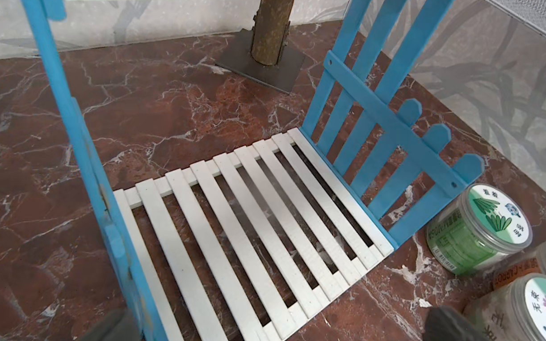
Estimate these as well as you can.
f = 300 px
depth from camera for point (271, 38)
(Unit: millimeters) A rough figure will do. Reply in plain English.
Looking through the camera, point (271, 38) is about 525 mm away.
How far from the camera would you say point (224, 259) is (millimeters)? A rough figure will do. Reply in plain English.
In this image, the depth of point (224, 259) is roughly 317 mm.
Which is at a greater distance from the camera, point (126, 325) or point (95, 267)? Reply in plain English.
Between point (126, 325) and point (95, 267), the object deeper in the scene is point (95, 267).
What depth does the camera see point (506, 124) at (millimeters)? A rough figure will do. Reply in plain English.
The distance between the lens and point (506, 124) is 630 mm.
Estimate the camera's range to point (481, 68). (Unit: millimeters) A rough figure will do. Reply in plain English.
Point (481, 68) appears at a camera distance of 634 mm.
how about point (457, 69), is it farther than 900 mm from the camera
No.
